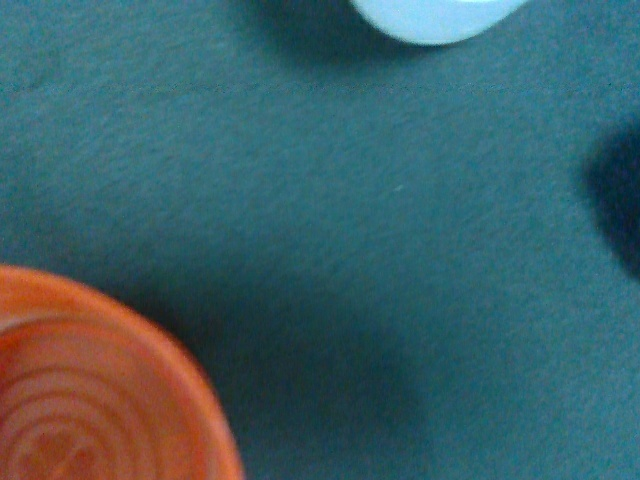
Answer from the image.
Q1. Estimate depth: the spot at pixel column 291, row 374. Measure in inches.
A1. Maybe 6.9 in.

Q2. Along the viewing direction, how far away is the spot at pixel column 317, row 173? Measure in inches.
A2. Close to 6.9 in.

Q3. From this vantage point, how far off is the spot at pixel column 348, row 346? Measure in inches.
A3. Its depth is about 6.9 in.

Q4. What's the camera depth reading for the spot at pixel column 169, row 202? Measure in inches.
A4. Its depth is about 6.9 in.

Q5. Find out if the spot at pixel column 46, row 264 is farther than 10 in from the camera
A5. No.

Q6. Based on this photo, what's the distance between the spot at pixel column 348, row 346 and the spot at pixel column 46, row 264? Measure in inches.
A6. 3.6 in

